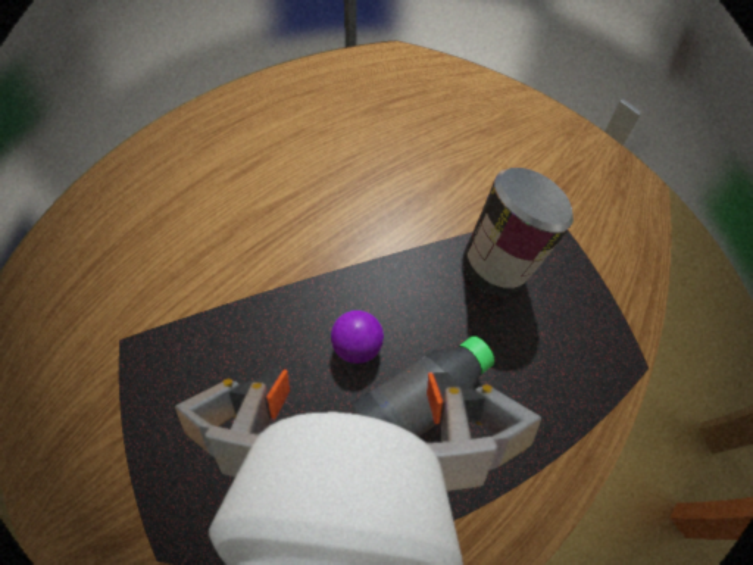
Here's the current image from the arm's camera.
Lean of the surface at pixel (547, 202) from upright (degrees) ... 90
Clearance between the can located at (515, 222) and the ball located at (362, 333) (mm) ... 107
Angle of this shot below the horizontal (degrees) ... 60
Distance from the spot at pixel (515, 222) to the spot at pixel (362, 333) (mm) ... 139
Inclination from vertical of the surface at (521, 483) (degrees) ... 86
